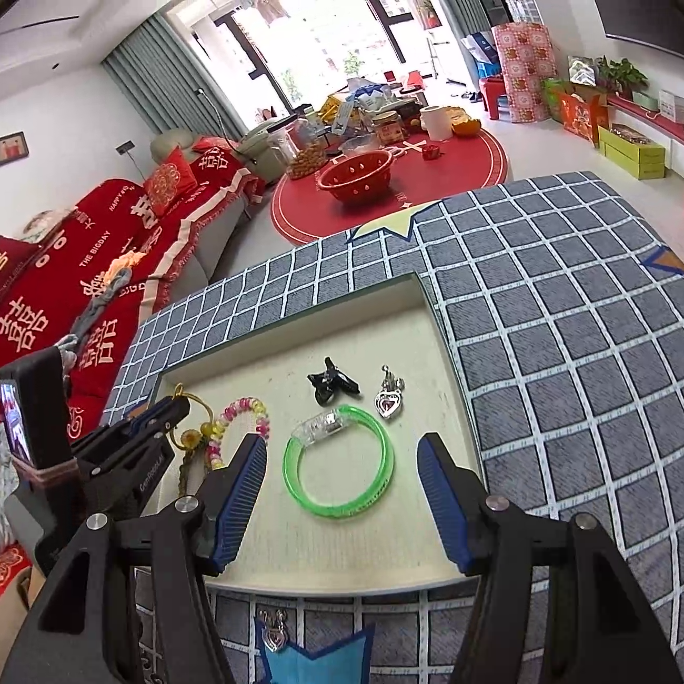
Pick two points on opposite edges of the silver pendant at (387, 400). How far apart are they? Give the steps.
True span ≈ 3.1 cm
Edge pixels: (384, 419), (393, 375)
Apparent span = sqrt((393 - 384)^2 + (419 - 375)^2) = 45 px
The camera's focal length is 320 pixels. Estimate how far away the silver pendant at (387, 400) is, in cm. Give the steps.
Distance = focal length * true span / apparent span = 320 * 3.1 / 45 = 22.0 cm
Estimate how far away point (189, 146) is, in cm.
201.0
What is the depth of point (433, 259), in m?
0.288
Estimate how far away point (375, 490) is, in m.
0.181
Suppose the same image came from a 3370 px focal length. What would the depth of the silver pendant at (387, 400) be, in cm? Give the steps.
Distance = focal length * true span / apparent span = 3370 * 3.1 / 45 = 232.2 cm
